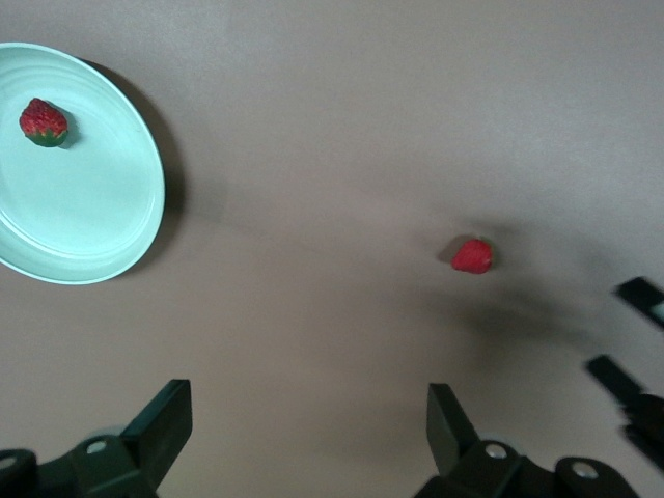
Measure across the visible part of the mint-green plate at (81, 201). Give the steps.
Physical span ≈ 18.8 cm
Opposite edges: (82, 62), (82, 283)
Apparent span = 283 − 62 = 221 px
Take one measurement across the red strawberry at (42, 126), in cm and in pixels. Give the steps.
Physical span ≈ 3.1 cm
Opposite edges: (32, 141), (55, 109)
Apparent span = √((55 − 32)² + (141 − 109)²) = 39 px
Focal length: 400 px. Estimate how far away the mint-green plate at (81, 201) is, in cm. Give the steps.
Depth = focal length × physical span / apparent span = 400 × 18.8 / 221 = 34.0 cm
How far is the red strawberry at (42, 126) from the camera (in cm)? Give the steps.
Depth = focal length × physical span / apparent span = 400 × 3.1 / 39 = 31.8 cm
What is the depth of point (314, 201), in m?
0.358
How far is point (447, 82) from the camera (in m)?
0.321
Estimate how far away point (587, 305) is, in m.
0.382
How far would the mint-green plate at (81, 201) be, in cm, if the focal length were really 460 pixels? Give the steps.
Depth = focal length × physical span / apparent span = 460 × 18.8 / 221 = 39.1 cm
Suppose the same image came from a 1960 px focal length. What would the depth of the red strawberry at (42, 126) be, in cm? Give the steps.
Depth = focal length × physical span / apparent span = 1960 × 3.1 / 39 = 155.8 cm
